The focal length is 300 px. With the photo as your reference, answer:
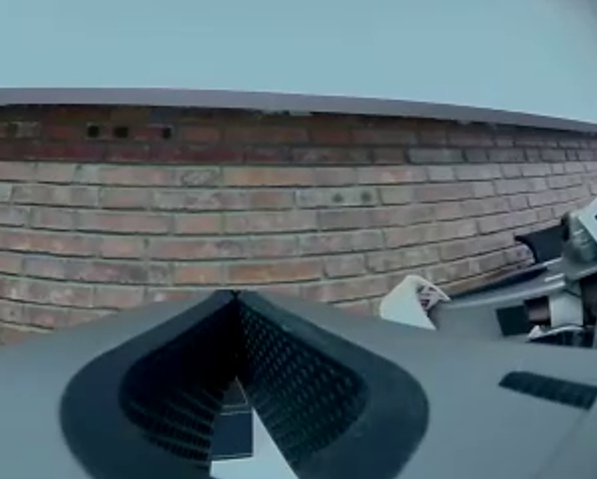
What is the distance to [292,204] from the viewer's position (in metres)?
0.80

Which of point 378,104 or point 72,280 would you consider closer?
point 72,280

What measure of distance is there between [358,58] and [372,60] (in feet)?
0.15

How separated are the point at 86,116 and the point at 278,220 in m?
0.60

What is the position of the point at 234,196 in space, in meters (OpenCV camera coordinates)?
(-0.162, -0.106, 0.757)

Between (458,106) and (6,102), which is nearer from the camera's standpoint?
(6,102)

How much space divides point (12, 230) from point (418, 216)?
1.14 metres

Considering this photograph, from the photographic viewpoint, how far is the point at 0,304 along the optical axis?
57.3 centimetres

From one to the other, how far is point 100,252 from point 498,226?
1.25 m

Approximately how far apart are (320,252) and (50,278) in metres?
0.69

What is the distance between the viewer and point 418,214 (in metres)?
0.93

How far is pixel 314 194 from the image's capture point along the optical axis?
2.703 ft

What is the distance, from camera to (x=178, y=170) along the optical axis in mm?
715

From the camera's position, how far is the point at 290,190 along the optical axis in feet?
2.64

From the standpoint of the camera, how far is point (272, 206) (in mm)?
787

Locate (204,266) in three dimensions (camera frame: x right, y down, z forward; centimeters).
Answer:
(-22.5, 7.2, 73.1)

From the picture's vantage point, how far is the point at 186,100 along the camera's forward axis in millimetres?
643

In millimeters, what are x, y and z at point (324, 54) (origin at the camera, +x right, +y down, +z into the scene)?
(85, -478, 697)

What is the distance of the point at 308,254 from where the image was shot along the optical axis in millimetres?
812

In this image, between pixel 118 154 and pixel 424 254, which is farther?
pixel 424 254

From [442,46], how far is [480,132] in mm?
372
